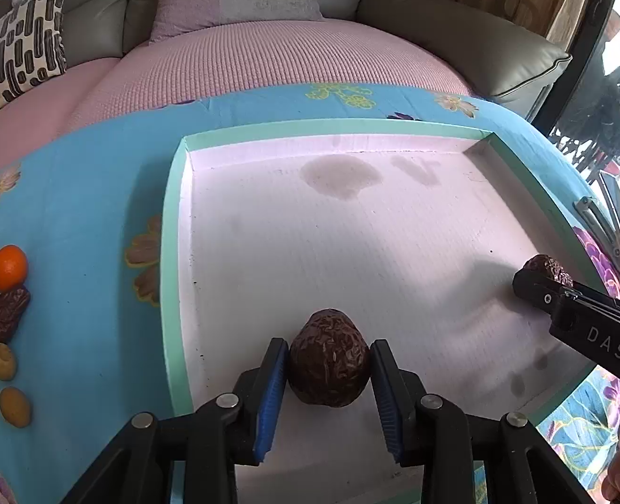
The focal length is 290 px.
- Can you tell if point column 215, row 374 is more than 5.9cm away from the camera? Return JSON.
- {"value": true}
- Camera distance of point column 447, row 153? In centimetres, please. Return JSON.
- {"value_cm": 24.6}
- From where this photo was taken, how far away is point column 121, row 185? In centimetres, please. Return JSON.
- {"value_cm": 19.3}
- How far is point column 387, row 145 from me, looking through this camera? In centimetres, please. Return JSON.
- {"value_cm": 22.9}
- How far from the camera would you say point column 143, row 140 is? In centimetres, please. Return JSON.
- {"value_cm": 22.5}
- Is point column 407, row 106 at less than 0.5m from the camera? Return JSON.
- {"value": true}
